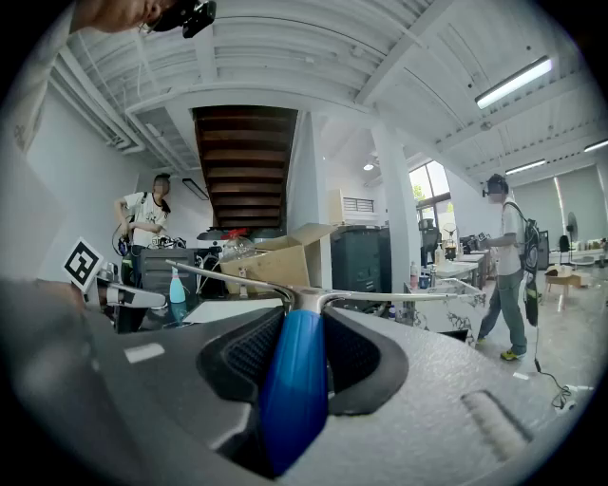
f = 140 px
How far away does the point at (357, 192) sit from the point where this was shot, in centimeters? 606.6 cm.
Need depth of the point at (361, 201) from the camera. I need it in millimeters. 6200 mm.
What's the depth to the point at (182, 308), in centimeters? 51.2 cm.
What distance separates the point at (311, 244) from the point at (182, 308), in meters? 1.152 m.
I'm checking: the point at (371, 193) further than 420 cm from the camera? Yes.
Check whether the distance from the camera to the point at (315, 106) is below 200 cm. Yes.
